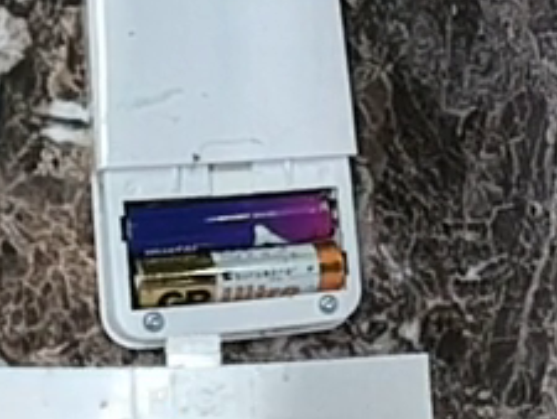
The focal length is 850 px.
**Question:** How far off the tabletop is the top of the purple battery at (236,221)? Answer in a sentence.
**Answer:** Measured up from the tabletop, the highest point of the purple battery at (236,221) is at 1.5 centimeters.

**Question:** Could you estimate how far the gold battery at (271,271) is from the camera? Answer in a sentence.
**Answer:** The distance between the lens and the gold battery at (271,271) is 16.8 centimeters.

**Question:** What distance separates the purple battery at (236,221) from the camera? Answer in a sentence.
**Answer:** Looking through the camera, the purple battery at (236,221) is about 16.8 centimeters away.

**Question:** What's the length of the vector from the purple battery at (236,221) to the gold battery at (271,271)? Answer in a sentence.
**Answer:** The 3D distance between the purple battery at (236,221) and the gold battery at (271,271) comes to 1.3 centimeters.

